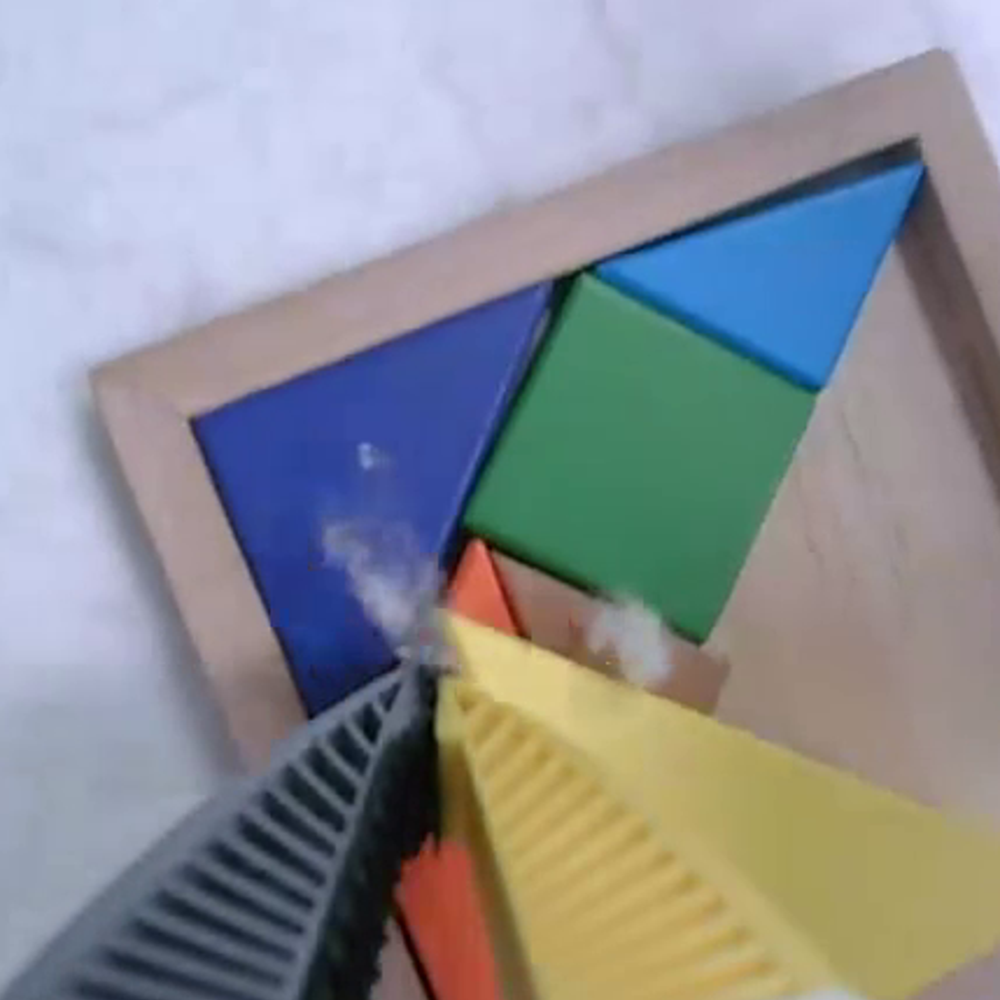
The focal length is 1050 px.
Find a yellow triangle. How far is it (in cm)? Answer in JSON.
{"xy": [905, 889], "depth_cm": 13.3}
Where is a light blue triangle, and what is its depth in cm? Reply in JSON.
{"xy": [777, 280], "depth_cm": 13.5}
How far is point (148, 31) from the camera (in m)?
0.139
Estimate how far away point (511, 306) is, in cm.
13.3
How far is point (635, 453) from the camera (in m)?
0.132
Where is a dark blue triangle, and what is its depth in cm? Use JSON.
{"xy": [371, 444], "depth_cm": 13.1}
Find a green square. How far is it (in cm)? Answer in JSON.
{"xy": [637, 467], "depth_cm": 13.2}
